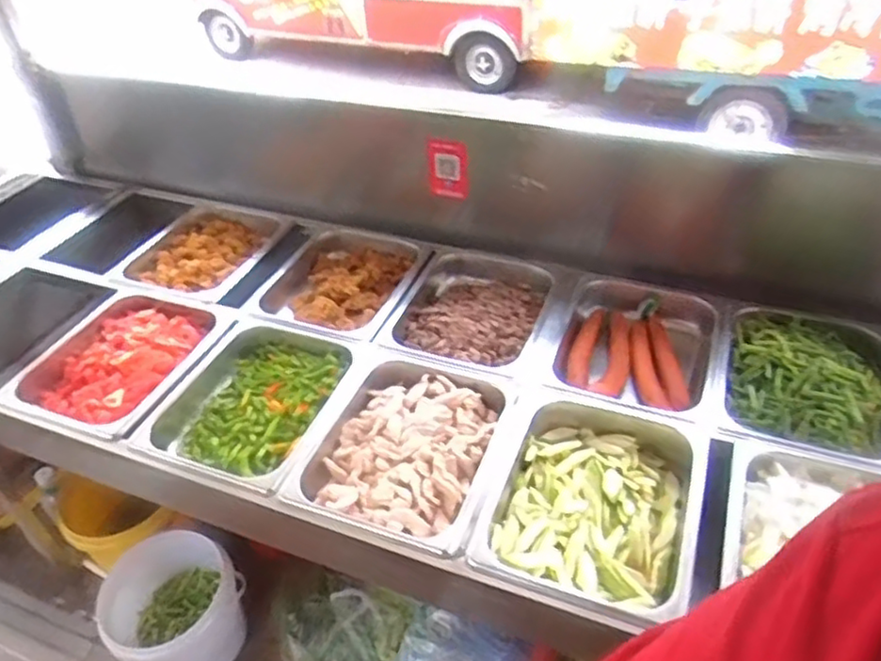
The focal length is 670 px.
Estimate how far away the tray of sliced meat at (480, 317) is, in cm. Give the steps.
Edges: (376, 339), (562, 290)
Actual size ≈ 36.8 cm
Size in pixels = √((562 - 376)² + (339 - 290)²) = 192 px
Depth = focal length · actual size / size in pixels = 670 · 36.8 / 192 = 128.4 cm
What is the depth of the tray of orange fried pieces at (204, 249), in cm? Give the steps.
Edges: (122, 274), (287, 226)
Actual size ≈ 37.0 cm
Size in pixels = √((287 - 122)² + (274 - 226)²) = 172 px
Depth = focal length · actual size / size in pixels = 670 · 37.0 / 172 = 144.1 cm
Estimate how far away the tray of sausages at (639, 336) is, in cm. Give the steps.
Edges: (561, 337), (709, 374)
Actual size ≈ 26.9 cm
Size in pixels = √((709 - 561)² + (374 - 337)²) = 153 px
Depth = focal length · actual size / size in pixels = 670 · 26.9 / 153 = 117.8 cm
